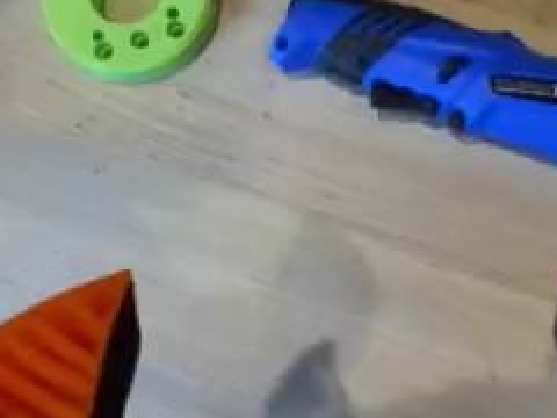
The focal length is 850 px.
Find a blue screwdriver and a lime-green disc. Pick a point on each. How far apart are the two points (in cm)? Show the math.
Blue screwdriver: at (456, 75), depth ≈ 40.4 cm
Lime-green disc: at (131, 52), depth ≈ 43.3 cm
Gap in the image plane ≈ 16.3 cm
Depth gap = 43.3 - 40.4 = 2.9 cm
Straight-line distance = sqrt(gap in the image plane^2 + depth gap^2) = sqrt(16.3^2 + 2.9^2) = 16.6 cm
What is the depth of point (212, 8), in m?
0.446
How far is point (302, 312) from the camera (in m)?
0.429
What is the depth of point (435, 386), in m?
0.421
